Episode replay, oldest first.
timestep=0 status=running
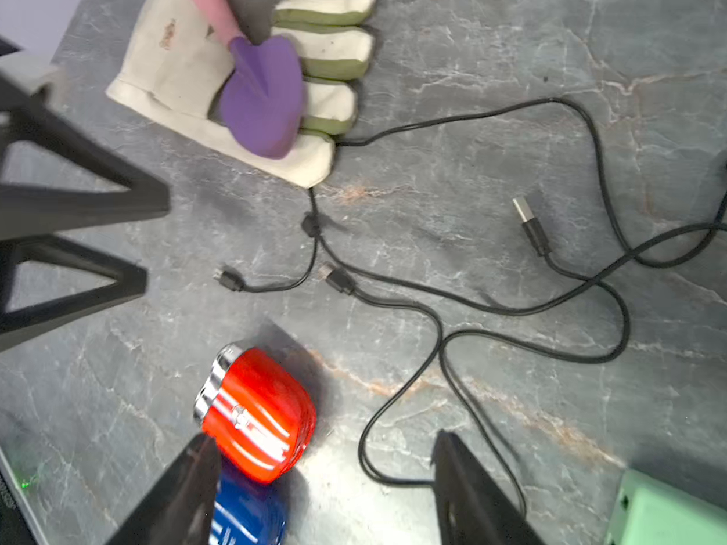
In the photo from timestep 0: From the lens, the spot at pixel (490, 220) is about 22 centimeters away.
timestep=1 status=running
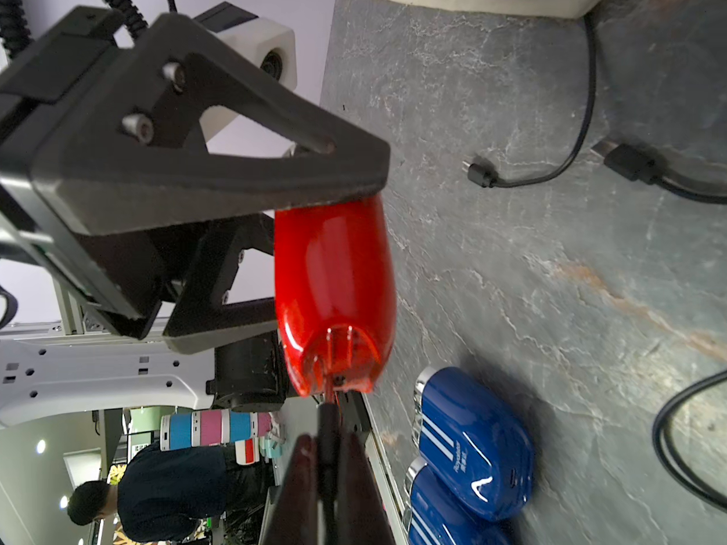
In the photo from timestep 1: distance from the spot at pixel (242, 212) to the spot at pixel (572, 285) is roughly 15 centimeters
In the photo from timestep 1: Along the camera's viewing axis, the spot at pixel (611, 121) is 16 centimeters out.
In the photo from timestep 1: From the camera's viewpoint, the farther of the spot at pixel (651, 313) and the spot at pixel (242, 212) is the spot at pixel (651, 313).
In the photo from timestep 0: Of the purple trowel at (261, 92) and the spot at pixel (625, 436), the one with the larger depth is the purple trowel at (261, 92).
